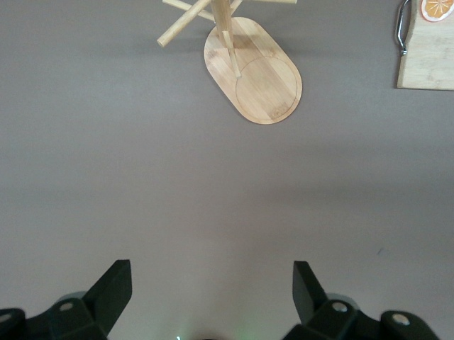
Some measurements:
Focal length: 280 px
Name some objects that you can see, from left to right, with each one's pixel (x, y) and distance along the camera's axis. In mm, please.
1. wooden mug rack: [247, 64], 527 mm
2. wooden cutting board: [428, 63], 512 mm

